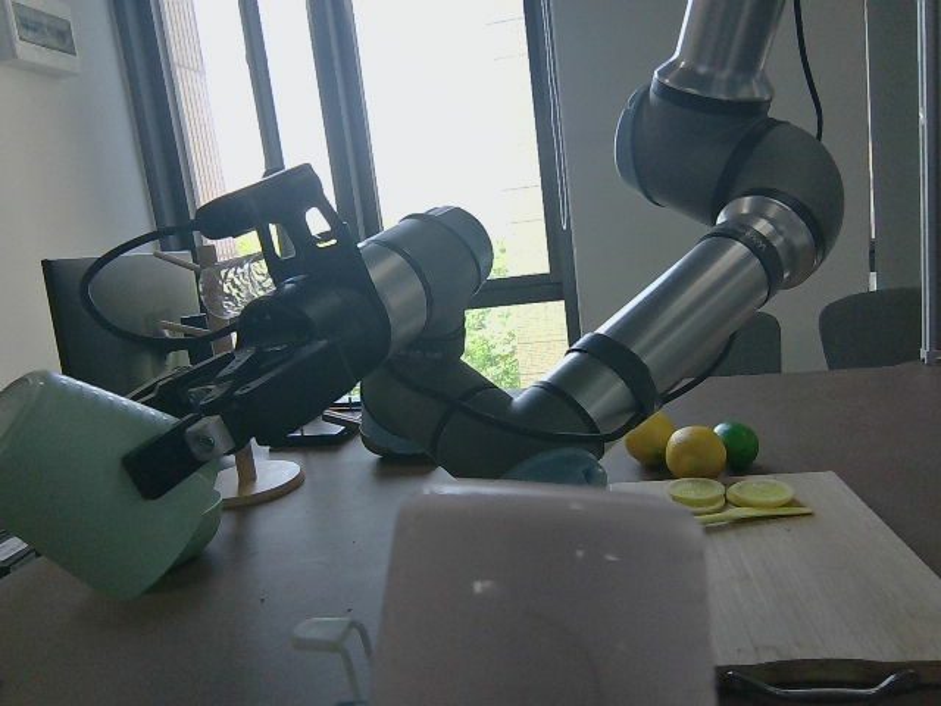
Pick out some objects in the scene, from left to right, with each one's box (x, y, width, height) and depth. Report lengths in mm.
white electrical box: [0, 0, 79, 75], 1964 mm
yellow lemon: [623, 412, 53, 56], 837 mm
yellow lemon: [665, 427, 61, 51], 755 mm
lemon slice: [666, 478, 59, 35], 691 mm
yellow knife: [695, 506, 118, 19], 653 mm
wooden cutting board: [704, 472, 237, 212], 520 mm
green lime: [713, 421, 46, 48], 791 mm
lemon slice: [726, 478, 68, 29], 681 mm
black chair: [819, 287, 103, 82], 1702 mm

